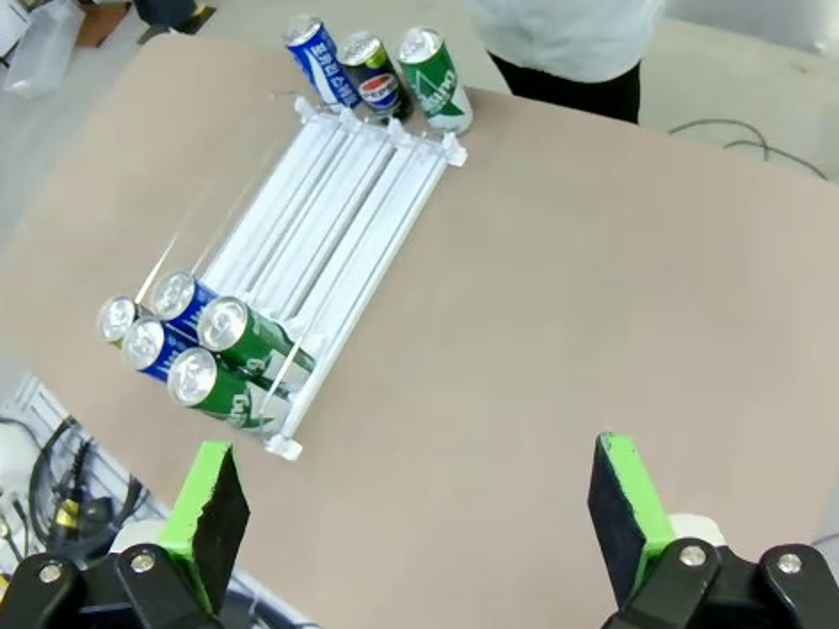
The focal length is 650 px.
In reality, the green can located at (423, 55) is 4.9 cm wide.
The segment joining the green can located at (423, 55) and the white three-lane rack located at (310, 251) has a length of 24.9 cm.
